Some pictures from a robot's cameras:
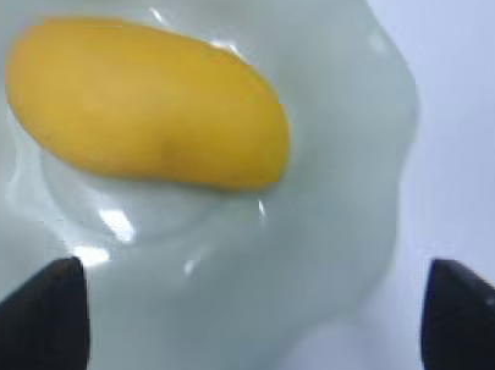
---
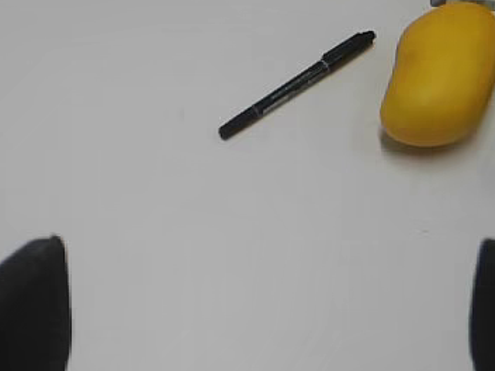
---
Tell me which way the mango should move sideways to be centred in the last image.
Left
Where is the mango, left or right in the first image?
Left
